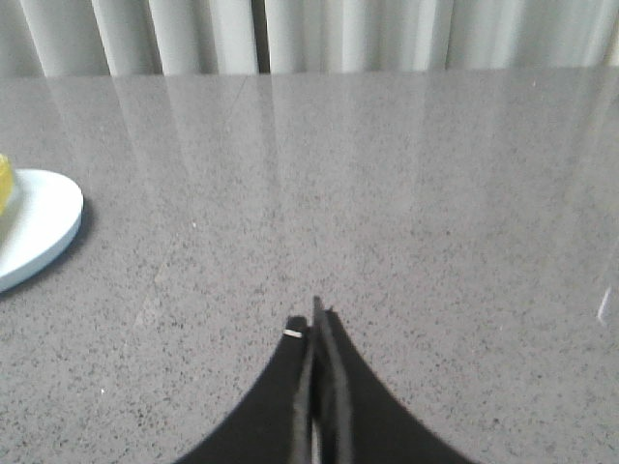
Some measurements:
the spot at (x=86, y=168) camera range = 52.3cm
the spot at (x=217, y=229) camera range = 42.2cm
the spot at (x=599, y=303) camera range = 33.3cm
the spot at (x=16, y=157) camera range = 55.4cm
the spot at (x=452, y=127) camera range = 57.1cm
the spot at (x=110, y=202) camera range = 46.5cm
